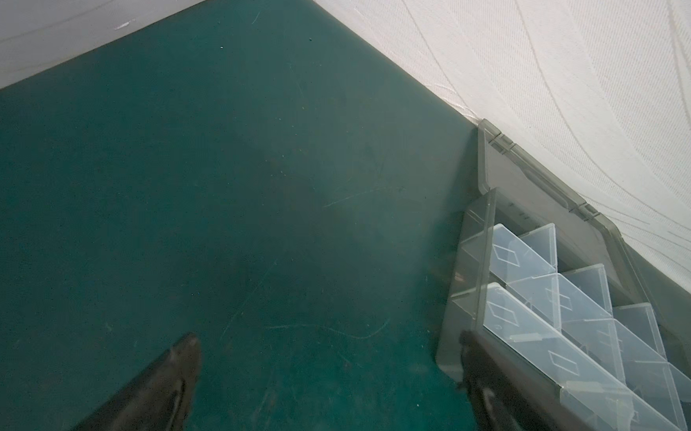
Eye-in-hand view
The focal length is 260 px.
### Say the depth of pixel x=621, y=42. In millimeters, please.
about 340 millimeters

### Need depth of pixel x=486, y=118 from the camera. In millimeters, please.
about 466 millimeters

### Tell me the distance from the viewpoint to pixel x=440, y=59. In millimeters, please.
about 424 millimeters

### What's the range from the camera to pixel x=354, y=402? In millimeters, please.
about 200 millimeters

